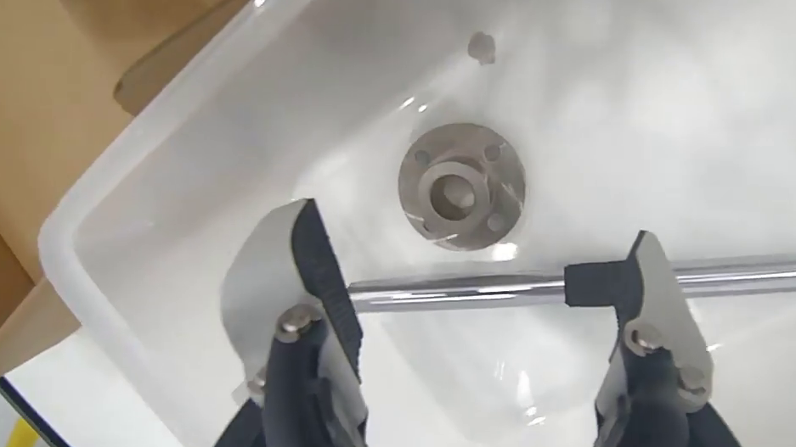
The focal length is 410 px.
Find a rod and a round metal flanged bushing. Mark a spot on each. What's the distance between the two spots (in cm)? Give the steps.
Rod: at (753, 275), depth ≈ 16.8 cm
Round metal flanged bushing: at (459, 179), depth ≈ 16.6 cm
Offset across the image ≈ 13.1 cm
Depth offset = 16.8 − 16.6 = 0.2 cm
Distance = √(offset across the image² + depth offset²) = √(13.1² + 0.2²) = 13.1 cm
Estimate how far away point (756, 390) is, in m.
0.192
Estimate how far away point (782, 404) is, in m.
0.192
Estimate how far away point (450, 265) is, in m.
0.196
